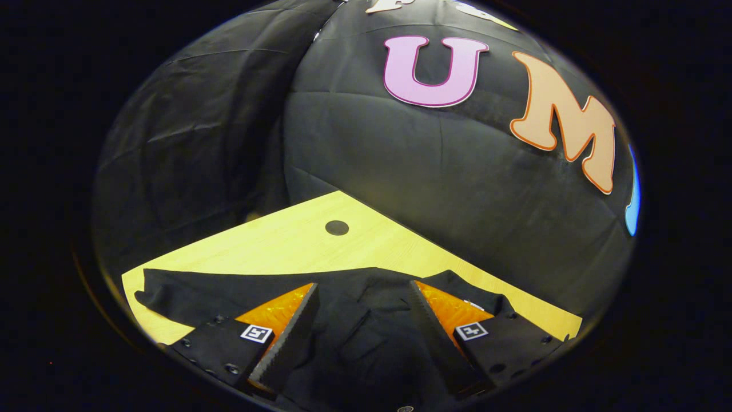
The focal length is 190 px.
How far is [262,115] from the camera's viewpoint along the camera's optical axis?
0.625 m

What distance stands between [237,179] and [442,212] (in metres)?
0.891

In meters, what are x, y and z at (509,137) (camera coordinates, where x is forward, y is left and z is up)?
(0.261, -0.307, 0.203)

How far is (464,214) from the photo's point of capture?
404 millimetres

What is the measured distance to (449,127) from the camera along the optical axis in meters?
0.338

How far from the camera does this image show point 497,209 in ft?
1.121

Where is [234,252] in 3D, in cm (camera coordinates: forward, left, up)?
(29.5, 24.1, -6.0)

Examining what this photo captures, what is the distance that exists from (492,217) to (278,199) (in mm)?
927

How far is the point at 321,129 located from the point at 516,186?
61.8cm

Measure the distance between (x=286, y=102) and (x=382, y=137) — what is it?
0.555 metres

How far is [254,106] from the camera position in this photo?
1.849 feet

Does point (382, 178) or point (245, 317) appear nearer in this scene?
point (245, 317)

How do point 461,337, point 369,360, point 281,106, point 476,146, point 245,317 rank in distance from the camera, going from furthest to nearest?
point 281,106 → point 476,146 → point 369,360 → point 245,317 → point 461,337

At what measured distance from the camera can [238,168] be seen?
0.722 metres

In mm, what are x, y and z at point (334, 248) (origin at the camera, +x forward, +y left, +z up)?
(366, 52, -54)

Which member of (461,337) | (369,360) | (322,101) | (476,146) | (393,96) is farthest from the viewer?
(322,101)

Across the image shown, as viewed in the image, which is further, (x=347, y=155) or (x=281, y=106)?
(x=281, y=106)

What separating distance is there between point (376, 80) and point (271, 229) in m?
0.509

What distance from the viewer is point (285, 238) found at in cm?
35.7

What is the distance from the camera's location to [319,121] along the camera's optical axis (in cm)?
56.2

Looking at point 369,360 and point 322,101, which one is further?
point 322,101

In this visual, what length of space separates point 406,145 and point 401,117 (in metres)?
0.086

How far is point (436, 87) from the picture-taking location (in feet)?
0.996
